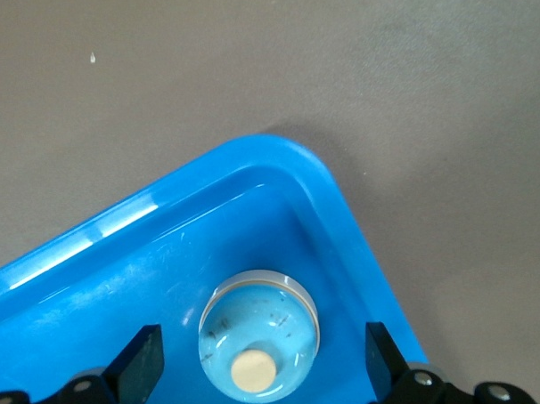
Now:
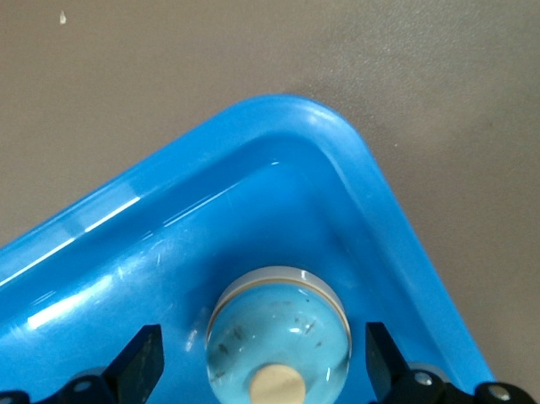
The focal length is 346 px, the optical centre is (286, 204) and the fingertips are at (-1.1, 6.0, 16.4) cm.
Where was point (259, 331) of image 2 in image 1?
[242, 323]
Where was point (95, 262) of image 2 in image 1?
[109, 261]
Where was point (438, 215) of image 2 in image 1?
[399, 233]
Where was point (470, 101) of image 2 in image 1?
[429, 139]
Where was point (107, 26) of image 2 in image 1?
[128, 65]
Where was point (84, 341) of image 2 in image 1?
[98, 325]
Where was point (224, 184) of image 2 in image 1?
[219, 201]
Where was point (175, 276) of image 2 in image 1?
[176, 274]
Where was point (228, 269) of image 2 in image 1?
[221, 269]
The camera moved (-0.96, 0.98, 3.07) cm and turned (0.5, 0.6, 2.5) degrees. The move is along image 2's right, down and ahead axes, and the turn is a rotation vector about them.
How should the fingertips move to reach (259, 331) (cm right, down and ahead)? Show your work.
Match in image 1: (242, 323)
Lens distortion: small
Without the rotation = (242, 323) rotated by (-0.5, -0.6, -2.5) degrees = (243, 328)
Disparity in x = 243 - 259 = -16 px
Pixels from centre = 243 - 286 = -43 px
Depth = (focal length * move right - pixels from centre * move ahead) / disparity = (346 * (-0.96) - (-43) * 3.07) / (-16) = (-332.16 - (-132.01)) / (-16) = -200.15 / (-16) = 12.5 cm
Right of the camera = (x - centre x) * depth / focal length = (259 - 286) * 12.5 / 346 = -1.0 cm
Down from the camera = (y - centre y) * depth / focal length = (331 - 204) * 12.5 / 346 = 4.6 cm
Offset = (right, down, depth) - fingertips = (-1.0, 4.6, 12.5) - (-1.1, 6.0, 16.4) = (0.1, -1.4, -3.9) cm
If I closed now, would that point be between the fingertips? maybe
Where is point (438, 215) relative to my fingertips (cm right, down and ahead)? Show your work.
Match in image 1: (399, 233)
Lens distortion: small
Without the rotation = (399, 233) rotated by (-0.5, -0.6, -2.5) degrees = (396, 231)
Disparity in x = 396 - 438 = -42 px
Pixels from centre = 396 - 286 = 110 px
Depth = (focal length * move right - pixels from centre * move ahead) / disparity = (346 * (-0.96) - 110 * 3.07) / (-42) = (-332.16 - 337.7) / (-42) = -669.86 / (-42) = 15.9 cm
Right of the camera = (x - centre x) * depth / focal length = (438 - 286) * 15.9 / 346 = 7.0 cm
Down from the camera = (y - centre y) * depth / focal length = (215 - 204) * 15.9 / 346 = 0.5 cm
Offset = (right, down, depth) - fingertips = (7.0, 0.5, 15.9) - (-1.1, 6.0, 16.4) = (8.1, -5.5, -0.5) cm
If I closed now, would that point be between the fingertips? no
